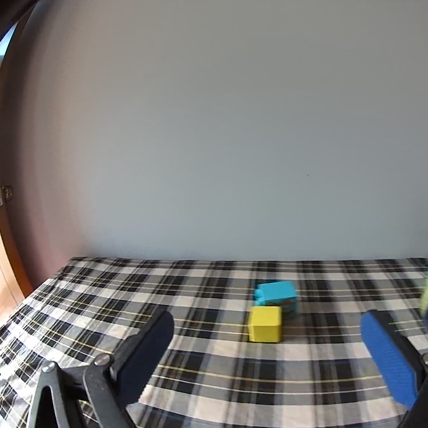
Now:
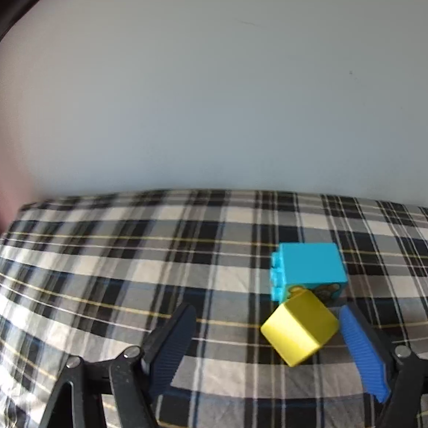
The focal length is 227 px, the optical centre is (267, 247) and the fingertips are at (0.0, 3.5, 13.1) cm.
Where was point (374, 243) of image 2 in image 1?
[330, 285]
